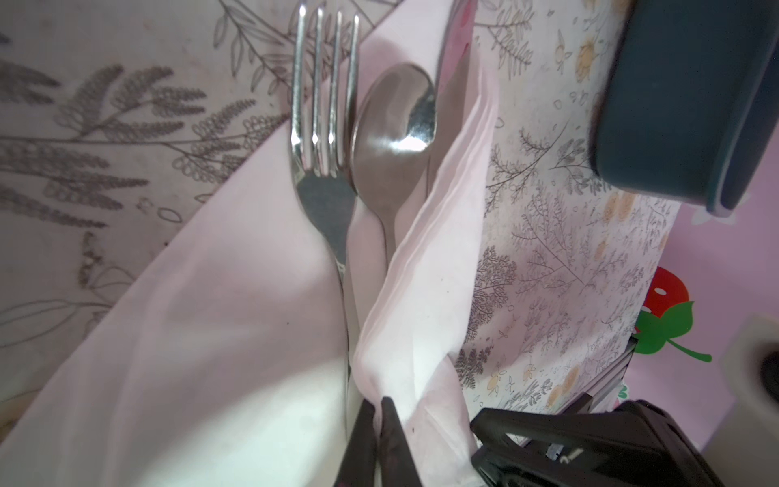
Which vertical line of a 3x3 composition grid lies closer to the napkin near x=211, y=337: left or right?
left

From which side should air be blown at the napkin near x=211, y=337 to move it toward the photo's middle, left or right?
left

